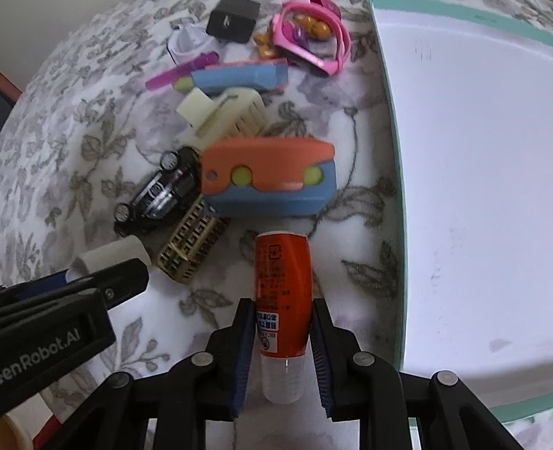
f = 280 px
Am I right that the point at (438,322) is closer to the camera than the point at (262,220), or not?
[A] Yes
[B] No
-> [A] Yes
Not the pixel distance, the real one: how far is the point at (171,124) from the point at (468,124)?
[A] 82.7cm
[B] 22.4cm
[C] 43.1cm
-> [B] 22.4cm
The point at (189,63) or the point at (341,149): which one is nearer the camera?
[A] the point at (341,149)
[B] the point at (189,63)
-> [A] the point at (341,149)
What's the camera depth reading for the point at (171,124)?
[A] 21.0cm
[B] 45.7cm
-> [A] 21.0cm
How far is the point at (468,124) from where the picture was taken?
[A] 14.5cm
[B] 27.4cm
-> [A] 14.5cm
